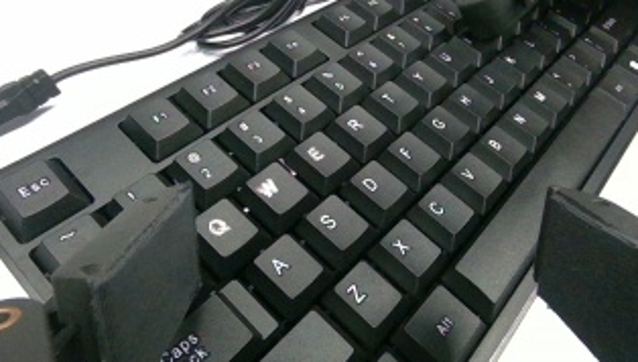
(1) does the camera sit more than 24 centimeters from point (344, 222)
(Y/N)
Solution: N
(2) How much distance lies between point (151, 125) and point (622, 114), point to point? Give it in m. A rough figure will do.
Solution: Around 0.18 meters
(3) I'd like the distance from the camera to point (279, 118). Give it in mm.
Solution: Around 146 millimeters
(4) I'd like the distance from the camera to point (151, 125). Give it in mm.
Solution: Around 132 millimeters
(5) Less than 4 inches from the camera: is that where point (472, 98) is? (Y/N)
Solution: N
